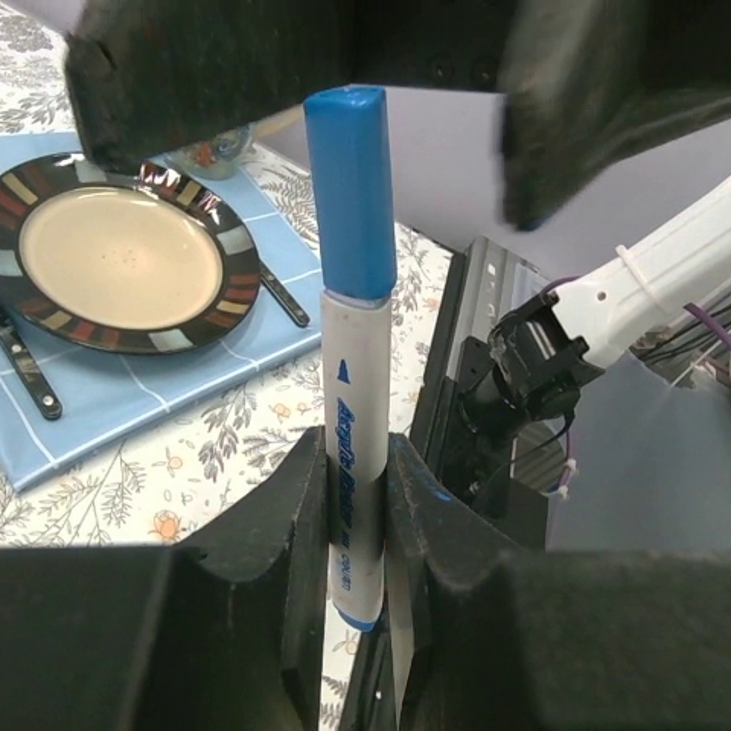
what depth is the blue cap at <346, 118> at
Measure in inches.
About 3.2 inches.
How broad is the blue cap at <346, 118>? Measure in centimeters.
About 1.1 centimeters.
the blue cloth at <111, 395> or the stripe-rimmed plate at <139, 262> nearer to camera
The blue cloth.
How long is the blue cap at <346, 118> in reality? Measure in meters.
About 0.031 meters.
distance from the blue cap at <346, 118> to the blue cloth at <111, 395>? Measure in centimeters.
About 39.7 centimeters.
